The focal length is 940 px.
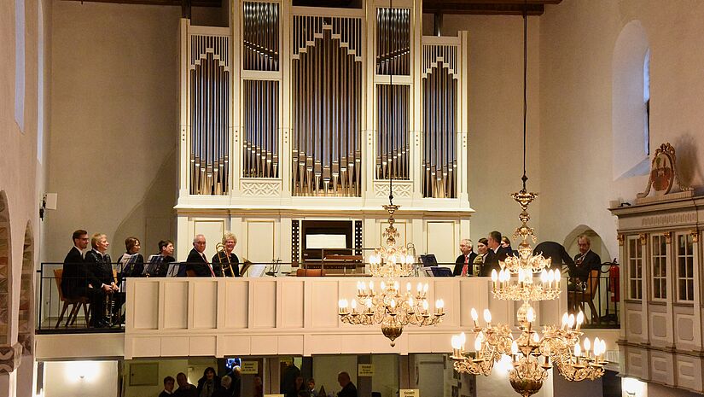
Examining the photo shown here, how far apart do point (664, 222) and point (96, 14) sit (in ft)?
36.5

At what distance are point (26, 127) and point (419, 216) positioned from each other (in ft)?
23.8

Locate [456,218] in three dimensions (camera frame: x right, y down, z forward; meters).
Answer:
(1.87, 0.35, 16.81)

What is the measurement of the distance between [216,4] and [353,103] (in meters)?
3.58

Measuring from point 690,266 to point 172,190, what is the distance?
9.82 metres

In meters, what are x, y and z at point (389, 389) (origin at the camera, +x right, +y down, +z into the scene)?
(0.60, 3.05, 15.05)

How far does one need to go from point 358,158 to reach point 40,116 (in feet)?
17.9

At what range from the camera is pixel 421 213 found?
16.7 metres

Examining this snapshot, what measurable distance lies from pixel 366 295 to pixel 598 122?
307 inches

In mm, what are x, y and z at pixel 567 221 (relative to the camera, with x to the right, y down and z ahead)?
(4050, 434, 17750)

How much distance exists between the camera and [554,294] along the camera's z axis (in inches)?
333

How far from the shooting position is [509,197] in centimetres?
1895

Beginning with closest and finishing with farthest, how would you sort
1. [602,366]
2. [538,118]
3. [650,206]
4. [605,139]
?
[602,366] → [650,206] → [605,139] → [538,118]

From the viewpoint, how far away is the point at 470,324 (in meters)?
14.2

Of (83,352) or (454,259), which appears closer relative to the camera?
(83,352)

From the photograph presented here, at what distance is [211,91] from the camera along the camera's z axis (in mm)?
16625

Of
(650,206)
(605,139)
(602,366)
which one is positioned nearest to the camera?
(602,366)

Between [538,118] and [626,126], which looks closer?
[626,126]

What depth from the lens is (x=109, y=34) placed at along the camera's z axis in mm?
18016

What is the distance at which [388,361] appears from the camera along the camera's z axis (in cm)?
1516

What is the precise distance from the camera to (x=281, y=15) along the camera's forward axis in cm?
1683

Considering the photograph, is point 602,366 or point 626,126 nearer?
point 602,366

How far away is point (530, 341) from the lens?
26.0ft
